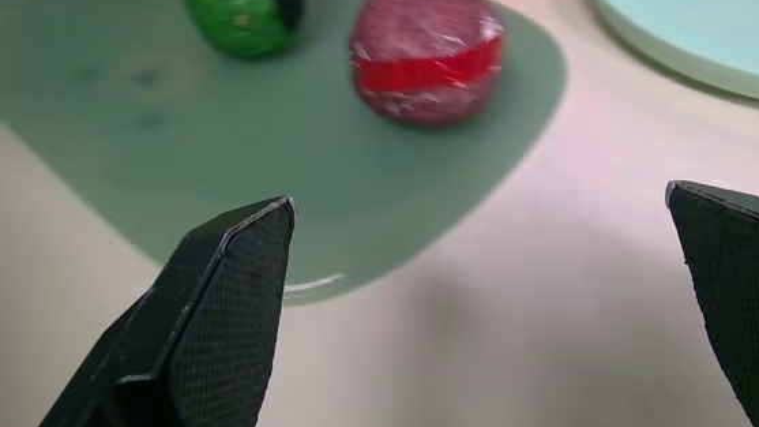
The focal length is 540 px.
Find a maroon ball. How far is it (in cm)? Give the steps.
Location: (425, 49)
Endpoints: (349, 44), (501, 58)
Apparent size = √((501 − 349)² + (58 − 44)²) = 153 px
Real size ≈ 5.7 cm
Distance from the camera = focal length × real size ÷ apparent size = 540 × 5.7 ÷ 153 = 20.1 cm
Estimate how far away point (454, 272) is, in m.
0.180
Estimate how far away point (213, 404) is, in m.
0.065
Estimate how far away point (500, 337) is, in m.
0.164
